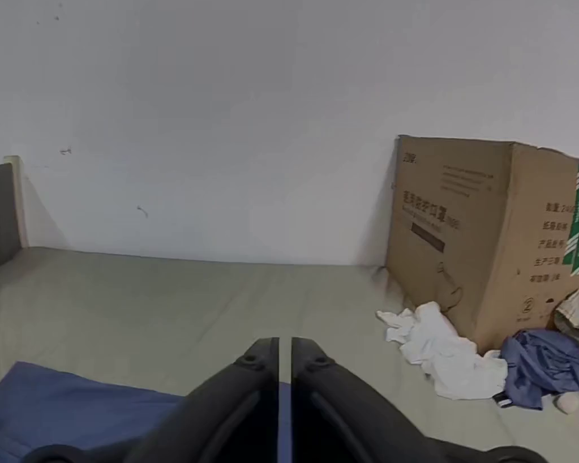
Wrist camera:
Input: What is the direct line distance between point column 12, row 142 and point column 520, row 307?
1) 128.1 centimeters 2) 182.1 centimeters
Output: 2
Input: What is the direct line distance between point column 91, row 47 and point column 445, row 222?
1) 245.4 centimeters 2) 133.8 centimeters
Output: 2
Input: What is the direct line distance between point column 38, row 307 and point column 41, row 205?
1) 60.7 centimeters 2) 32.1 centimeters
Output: 1
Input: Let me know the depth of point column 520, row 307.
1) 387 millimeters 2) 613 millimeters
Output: 2
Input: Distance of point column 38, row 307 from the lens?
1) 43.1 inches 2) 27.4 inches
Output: 2
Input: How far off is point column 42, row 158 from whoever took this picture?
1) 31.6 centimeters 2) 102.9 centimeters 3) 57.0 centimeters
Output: 2
